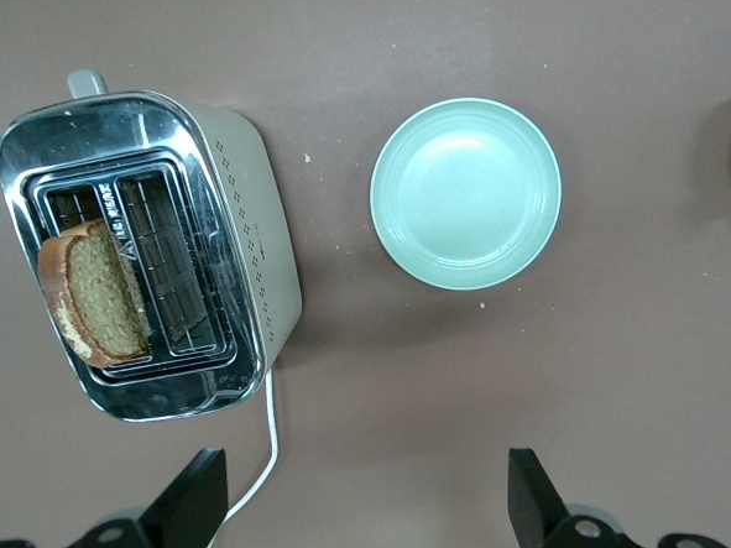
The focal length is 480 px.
The axial distance from the jaws to the bread slice at 92,291 is 178 mm.
The in-plane displacement between the gripper axis and the bread slice at 92,291 amounts to 210 mm left and 37 mm up.
Aligning the TCP with the pale mint-green plate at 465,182 requires a shift to the right.
The forward distance from the fingertips along the gripper's pointing direction to the pale mint-green plate is 363 mm.
The lateral shift required before the jaws line up with the toaster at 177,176 is 147 mm left.
The approach-axis offset between the TCP and the toaster is 184 mm.
